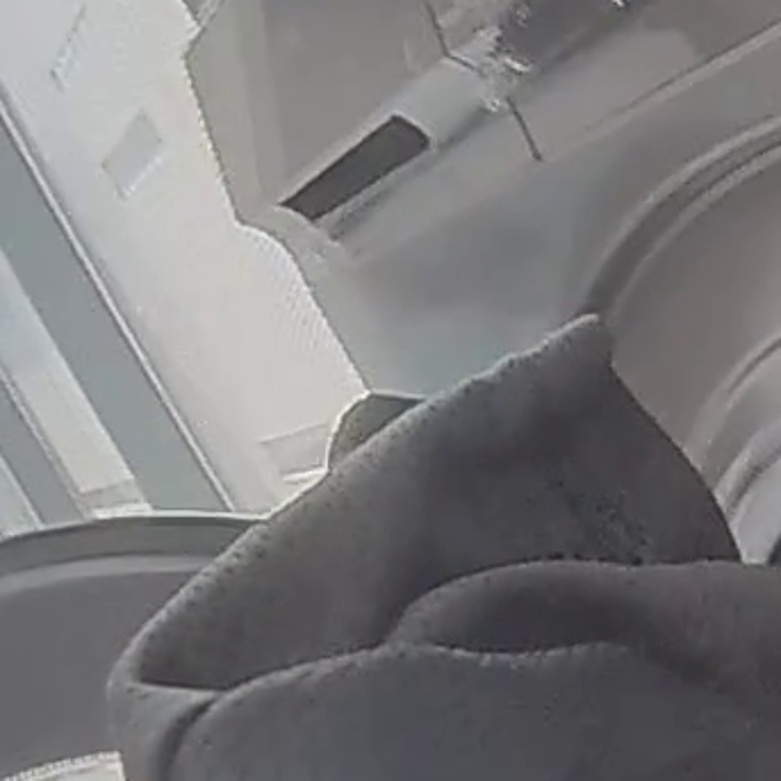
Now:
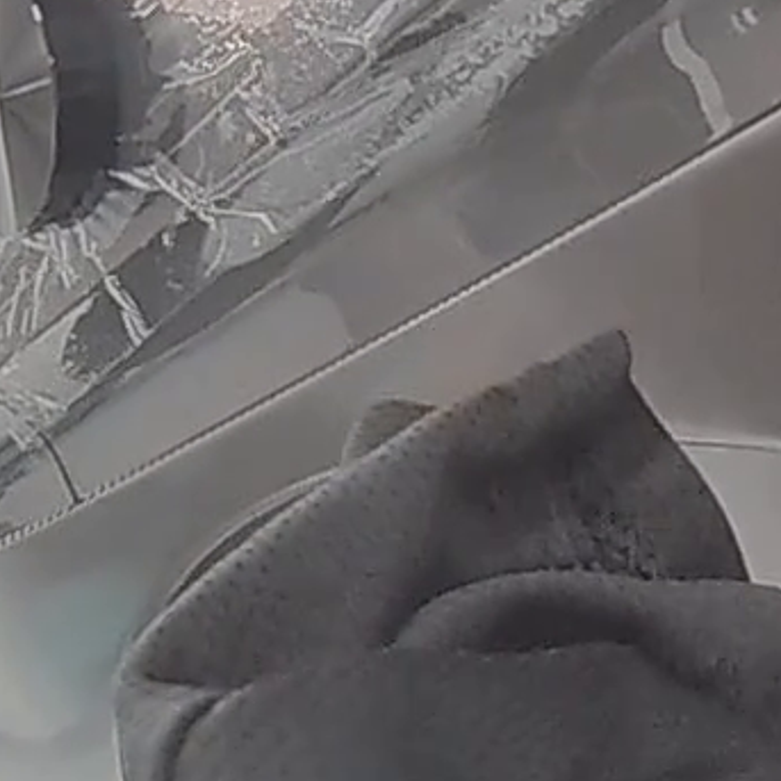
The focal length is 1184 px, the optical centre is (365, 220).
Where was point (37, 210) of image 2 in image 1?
out of view
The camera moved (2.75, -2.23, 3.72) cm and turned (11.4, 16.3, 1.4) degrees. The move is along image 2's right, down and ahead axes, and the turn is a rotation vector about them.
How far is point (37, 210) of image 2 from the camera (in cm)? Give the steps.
Same point in image 1: out of view, so can't triangulate
Estimated depth ≈ 22.8 cm
